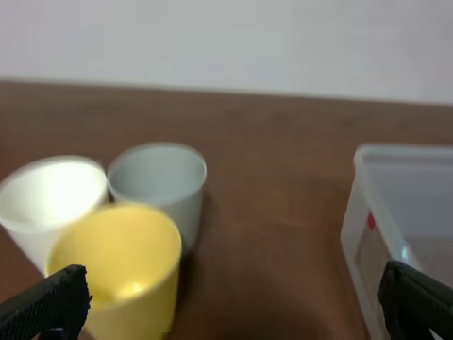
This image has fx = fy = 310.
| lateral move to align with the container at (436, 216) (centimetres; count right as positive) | 20.6 |
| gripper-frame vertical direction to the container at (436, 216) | down |
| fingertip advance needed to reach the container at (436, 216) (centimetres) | 17.9 |
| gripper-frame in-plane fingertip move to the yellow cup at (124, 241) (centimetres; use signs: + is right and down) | (-7.5, 7.3) |
